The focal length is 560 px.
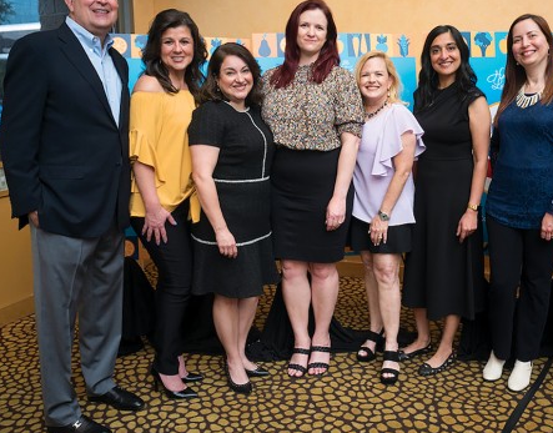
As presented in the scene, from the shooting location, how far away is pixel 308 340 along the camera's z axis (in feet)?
9.64

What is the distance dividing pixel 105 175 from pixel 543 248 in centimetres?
192

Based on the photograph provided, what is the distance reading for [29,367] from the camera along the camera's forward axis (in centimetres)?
306

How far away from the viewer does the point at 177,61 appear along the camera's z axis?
245 centimetres

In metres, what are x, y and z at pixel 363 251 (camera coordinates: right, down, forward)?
(0.44, 0.18, 2.83)

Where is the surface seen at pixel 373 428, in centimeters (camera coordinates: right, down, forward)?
(41, 89, 237)

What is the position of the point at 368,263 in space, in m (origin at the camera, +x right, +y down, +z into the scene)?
(0.48, 0.24, 2.89)

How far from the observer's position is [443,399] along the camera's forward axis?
2.56 m

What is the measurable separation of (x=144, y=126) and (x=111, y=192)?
31cm

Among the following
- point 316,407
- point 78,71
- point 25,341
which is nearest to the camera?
point 78,71

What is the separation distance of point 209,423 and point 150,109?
4.45ft

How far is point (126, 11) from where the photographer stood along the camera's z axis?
15.0 feet

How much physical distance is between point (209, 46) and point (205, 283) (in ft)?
5.42

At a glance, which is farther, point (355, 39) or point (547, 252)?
point (355, 39)

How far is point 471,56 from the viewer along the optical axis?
127 inches

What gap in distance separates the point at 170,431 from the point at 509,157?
189 centimetres

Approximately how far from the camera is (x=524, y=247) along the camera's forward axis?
8.35ft

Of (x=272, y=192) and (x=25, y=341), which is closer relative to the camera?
(x=272, y=192)

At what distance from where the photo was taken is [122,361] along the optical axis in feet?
10.2

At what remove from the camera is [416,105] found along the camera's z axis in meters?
2.76

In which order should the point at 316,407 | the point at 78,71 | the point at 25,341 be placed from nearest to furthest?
the point at 78,71 < the point at 316,407 < the point at 25,341

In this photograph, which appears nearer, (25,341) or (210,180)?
(210,180)

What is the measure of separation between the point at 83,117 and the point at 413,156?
1.45m
